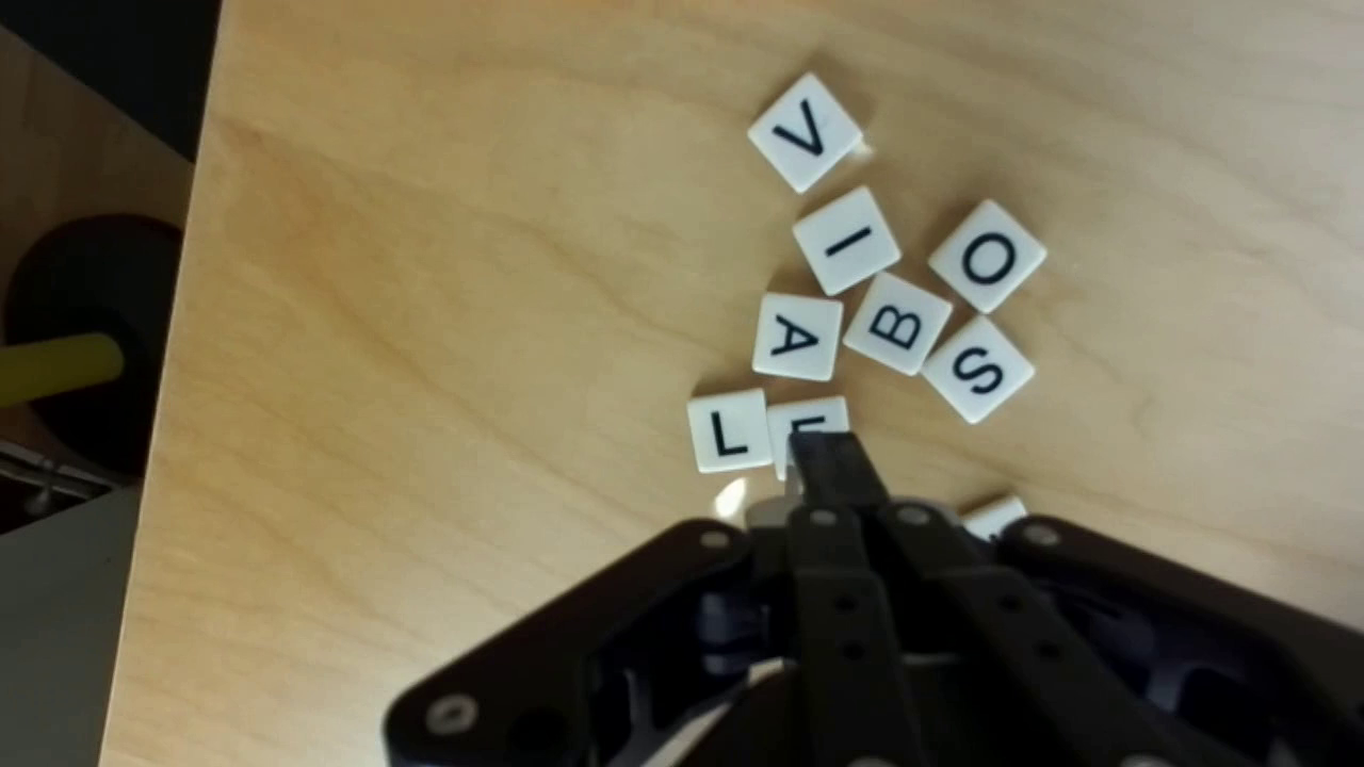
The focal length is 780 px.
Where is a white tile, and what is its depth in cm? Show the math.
Pixel: (992, 254)
Edges: (957, 290), (1019, 224)
Size in pixels = √((1019 − 957)² + (290 − 224)²) = 91 px
Real size ≈ 1.9 cm
Distance = focal length × real size / size in pixels = 780 × 1.9 / 91 = 16.3 cm
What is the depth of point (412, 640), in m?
0.216
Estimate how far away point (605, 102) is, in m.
0.178
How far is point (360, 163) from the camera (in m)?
0.187
